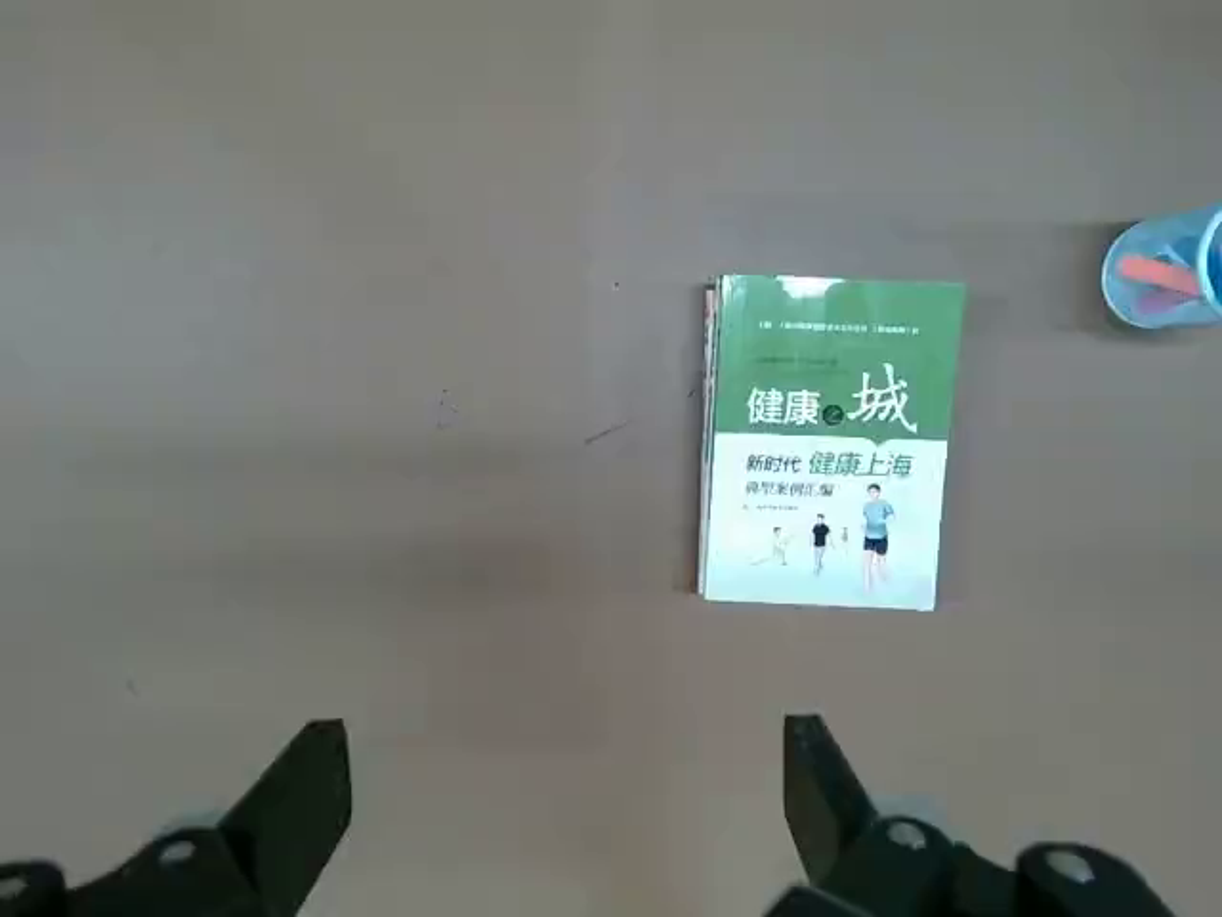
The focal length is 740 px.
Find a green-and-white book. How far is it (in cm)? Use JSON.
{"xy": [825, 442], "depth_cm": 54.0}
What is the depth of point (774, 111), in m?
0.550
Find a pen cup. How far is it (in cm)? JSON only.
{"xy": [1165, 272], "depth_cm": 53.3}
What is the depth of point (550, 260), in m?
0.564
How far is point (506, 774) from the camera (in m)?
0.614
